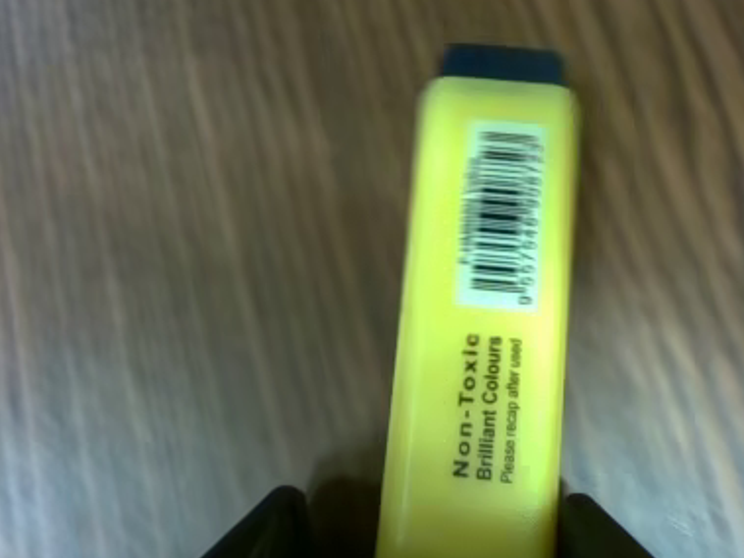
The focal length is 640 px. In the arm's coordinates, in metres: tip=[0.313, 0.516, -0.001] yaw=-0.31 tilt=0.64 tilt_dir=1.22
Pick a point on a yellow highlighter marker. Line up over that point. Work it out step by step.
Yellow highlighter marker: at (468, 519)
Spot straight below the gripper: (437, 524)
Offset right in the picture ≈ 0.004 m
Offset up in the picture ≈ 0.002 m
Picture right, in the arm's axes = (cos(yaw), sin(yaw)) = (cos(-0.31), sin(-0.31)) = (0.952, -0.305)
Picture up, in the arm's axes = (-sin(yaw), cos(yaw)) = (0.305, 0.952)
Move = offset right × picture right + offset up × picture up = 0.004 × (0.952, -0.305) + 0.002 × (0.305, 0.952) = (0.004, 0.001) m
Goal = tip + move = (0.313, 0.516) + (0.004, 0.001) = (0.317, 0.517) m
Distance to move = √(0.004² + 0.001²) = 0.004 m
Lined up before the move (within 0.02 m)? 0.004 < 0.02, so yes
